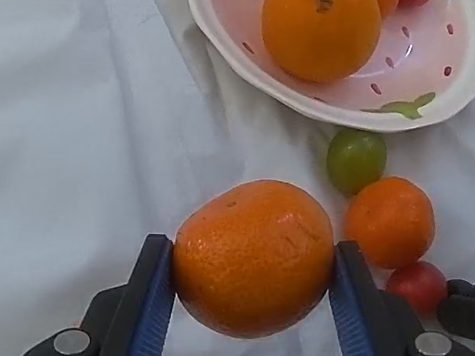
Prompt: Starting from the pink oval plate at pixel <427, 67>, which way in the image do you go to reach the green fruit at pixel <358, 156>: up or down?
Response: Down

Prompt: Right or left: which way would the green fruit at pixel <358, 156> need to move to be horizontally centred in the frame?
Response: Left

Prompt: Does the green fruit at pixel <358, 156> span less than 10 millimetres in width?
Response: No

